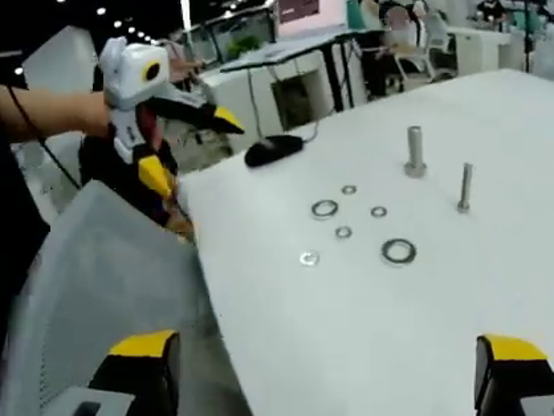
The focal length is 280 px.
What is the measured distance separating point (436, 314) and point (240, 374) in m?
0.174

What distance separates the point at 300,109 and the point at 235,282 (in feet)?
6.585

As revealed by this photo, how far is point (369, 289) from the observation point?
240 mm

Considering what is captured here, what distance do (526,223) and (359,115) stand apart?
450 mm

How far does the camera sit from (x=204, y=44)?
3697 millimetres

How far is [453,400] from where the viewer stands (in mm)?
135

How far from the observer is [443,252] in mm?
246

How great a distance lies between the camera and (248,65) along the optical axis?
604 millimetres

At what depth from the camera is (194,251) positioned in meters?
0.368

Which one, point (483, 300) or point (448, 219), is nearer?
point (483, 300)

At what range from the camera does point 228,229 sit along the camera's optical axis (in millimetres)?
373

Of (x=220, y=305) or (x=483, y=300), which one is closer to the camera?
(x=483, y=300)

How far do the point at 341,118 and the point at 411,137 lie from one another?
31.1 cm

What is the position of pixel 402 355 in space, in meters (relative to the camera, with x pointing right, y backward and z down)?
(0.094, -0.180, 0.115)

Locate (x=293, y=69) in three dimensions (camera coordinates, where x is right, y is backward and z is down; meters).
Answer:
(0.091, -1.794, -0.964)

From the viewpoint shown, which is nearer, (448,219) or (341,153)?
(448,219)

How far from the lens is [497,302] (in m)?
0.180

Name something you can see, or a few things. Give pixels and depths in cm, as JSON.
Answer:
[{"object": "thin bolt", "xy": [464, 188], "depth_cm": 27.0}, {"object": "washers", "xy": [398, 252], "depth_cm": 26.6}, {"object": "thick bolt", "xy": [414, 151], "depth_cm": 33.6}]
